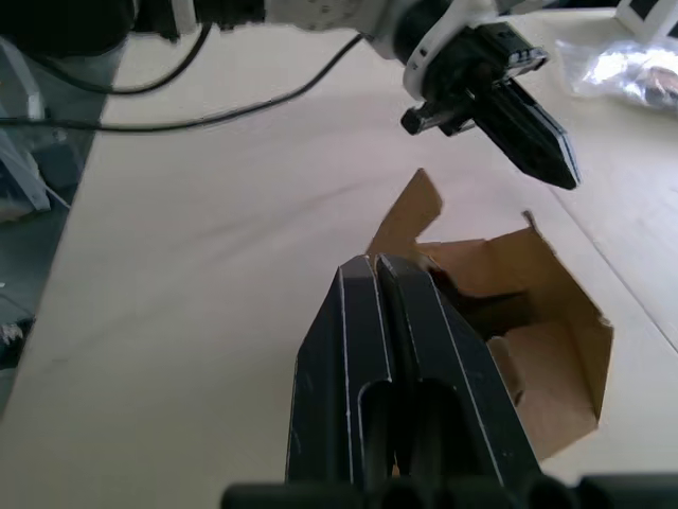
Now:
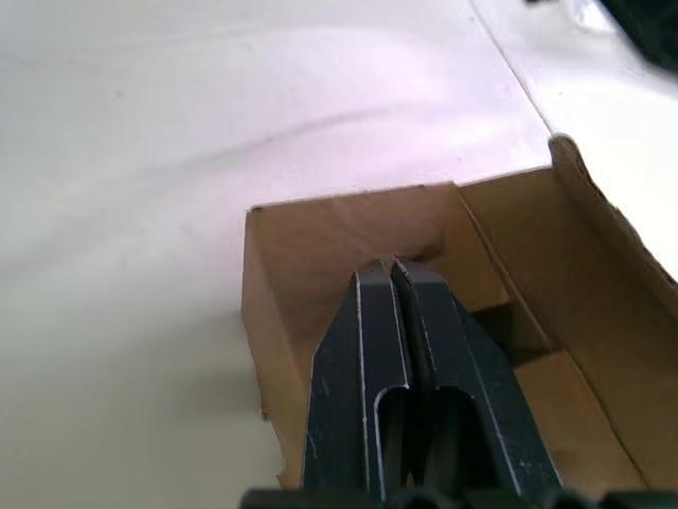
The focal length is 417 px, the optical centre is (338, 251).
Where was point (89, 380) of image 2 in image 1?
[259, 383]
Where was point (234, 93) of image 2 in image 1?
[316, 205]
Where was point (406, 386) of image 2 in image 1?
on the gripper
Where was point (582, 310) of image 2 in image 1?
[526, 315]
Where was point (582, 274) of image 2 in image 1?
[525, 295]
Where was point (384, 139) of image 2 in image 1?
hidden
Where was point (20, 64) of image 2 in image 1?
[192, 206]
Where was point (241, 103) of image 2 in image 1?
[321, 210]
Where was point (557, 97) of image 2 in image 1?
hidden
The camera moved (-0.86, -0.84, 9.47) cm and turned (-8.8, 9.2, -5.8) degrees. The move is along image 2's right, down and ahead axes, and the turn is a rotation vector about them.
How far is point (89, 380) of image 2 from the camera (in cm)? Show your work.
Same point in image 1: (259, 383)
Lens distortion: small
Corrected for the turn = (259, 383) rotated by (8.8, -9.2, 5.8) degrees = (181, 308)
Shift in x = 181 - 89 = 92 px
Pixels from centre = 181 - 338 = -157 px
Depth = (focal length × move right - pixels from centre × move ahead) / shift = (417 × (-0.86) - (-157) × 9.47) / 92 = (-358.62 - (-1486.79)) / 92 = 1128.17 / 92 = 12.3 cm
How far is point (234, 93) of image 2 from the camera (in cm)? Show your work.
Same point in image 1: (316, 205)
Lens distortion: small
Corrected for the turn = (316, 205) rotated by (8.8, -9.2, 5.8) degrees = (254, 131)
Shift in y = 131 - 93 = 38 px
Pixels from centre = 131 - 251 = -120 px
Depth = (focal length × move down - pixels from centre × move ahead) / shift = (417 × (-0.84) - (-120) × 9.47) / 38 = (-350.28 - (-1136.4)) / 38 = 786.12 / 38 = 20.7 cm
